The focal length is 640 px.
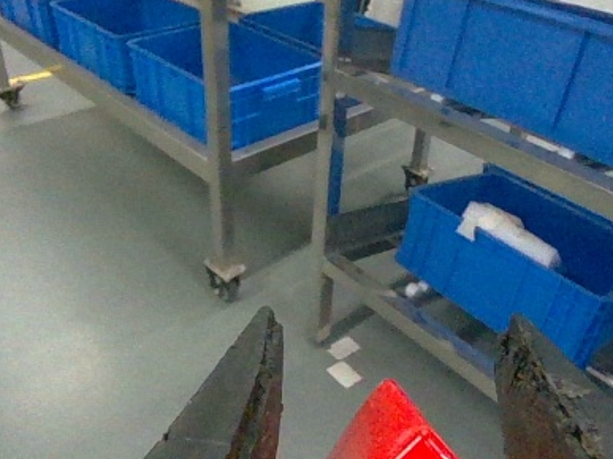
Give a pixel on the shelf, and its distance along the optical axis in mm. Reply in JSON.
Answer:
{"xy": [333, 113], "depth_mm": 1164}

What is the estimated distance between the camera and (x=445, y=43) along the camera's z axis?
989mm

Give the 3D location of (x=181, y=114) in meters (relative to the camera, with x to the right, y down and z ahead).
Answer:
(-0.303, -0.278, 1.533)

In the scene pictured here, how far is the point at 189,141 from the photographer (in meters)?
1.504

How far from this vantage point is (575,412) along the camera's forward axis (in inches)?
2.98

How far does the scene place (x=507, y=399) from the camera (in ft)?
0.289

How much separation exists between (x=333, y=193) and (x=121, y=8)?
1.231 m

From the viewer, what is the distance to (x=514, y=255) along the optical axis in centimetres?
111.2

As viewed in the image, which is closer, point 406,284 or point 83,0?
point 406,284

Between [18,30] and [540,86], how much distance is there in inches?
72.83

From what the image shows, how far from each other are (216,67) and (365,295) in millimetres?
546

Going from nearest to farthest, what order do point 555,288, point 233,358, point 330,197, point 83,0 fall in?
point 233,358 < point 555,288 < point 330,197 < point 83,0

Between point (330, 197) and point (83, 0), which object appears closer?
point (330, 197)

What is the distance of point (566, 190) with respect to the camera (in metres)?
0.833

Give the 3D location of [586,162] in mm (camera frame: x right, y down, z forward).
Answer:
(397, -96, 886)

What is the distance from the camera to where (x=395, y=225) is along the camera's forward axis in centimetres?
151.0

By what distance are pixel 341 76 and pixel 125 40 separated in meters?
0.800

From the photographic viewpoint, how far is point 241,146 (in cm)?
145.9
